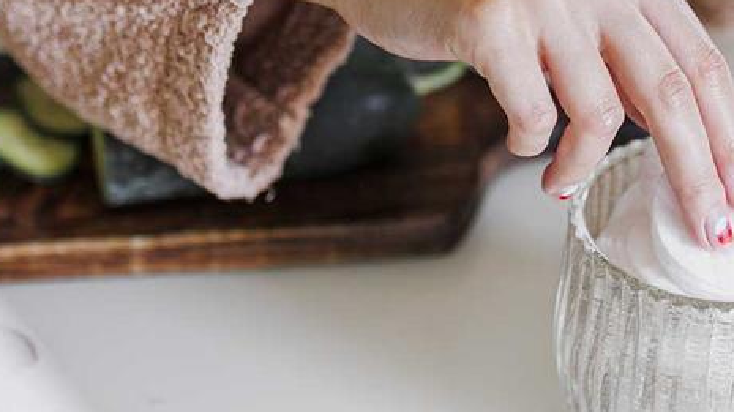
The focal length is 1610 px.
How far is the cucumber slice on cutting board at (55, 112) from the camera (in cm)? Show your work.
Edge pixels: (17, 79), (86, 134)
Physical size: about 4.1 cm
Size in pixels = sqrt((86 - 17)^2 + (134 - 79)^2) = 88 px
Depth = focal length * physical size / size in pixels = 1610 * 4.1 / 88 = 75.0 cm
